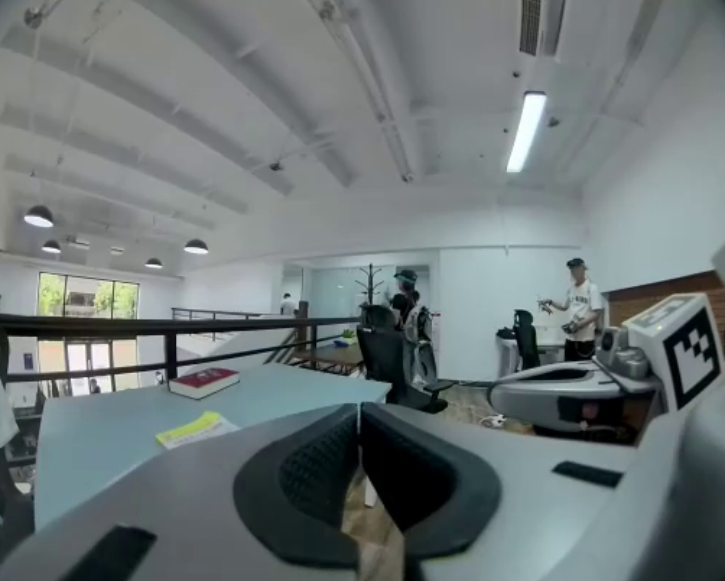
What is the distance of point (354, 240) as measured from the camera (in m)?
4.12

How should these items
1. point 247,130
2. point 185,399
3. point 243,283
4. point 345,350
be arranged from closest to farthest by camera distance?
1. point 185,399
2. point 345,350
3. point 247,130
4. point 243,283

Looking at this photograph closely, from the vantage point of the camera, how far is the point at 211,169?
3411 mm

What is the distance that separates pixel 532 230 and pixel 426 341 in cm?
274.8

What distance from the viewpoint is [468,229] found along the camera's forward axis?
3417 millimetres

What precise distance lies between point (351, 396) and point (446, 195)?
3.81 meters

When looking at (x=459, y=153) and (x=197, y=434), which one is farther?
(x=459, y=153)

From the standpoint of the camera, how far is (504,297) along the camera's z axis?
123.27 inches

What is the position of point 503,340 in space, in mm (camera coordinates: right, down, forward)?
(2092, 723, 2866)

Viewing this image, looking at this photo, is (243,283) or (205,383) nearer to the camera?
(205,383)

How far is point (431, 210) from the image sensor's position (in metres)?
3.67

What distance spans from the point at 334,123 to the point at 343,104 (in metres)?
0.38

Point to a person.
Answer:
[576,301]

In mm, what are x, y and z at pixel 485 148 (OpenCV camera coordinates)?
(1845, -2147, 2714)

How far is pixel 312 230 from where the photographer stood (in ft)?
14.66

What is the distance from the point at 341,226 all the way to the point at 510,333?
11.548ft

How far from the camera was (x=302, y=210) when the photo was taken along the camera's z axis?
4605 millimetres

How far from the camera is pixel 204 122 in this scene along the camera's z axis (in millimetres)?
2399
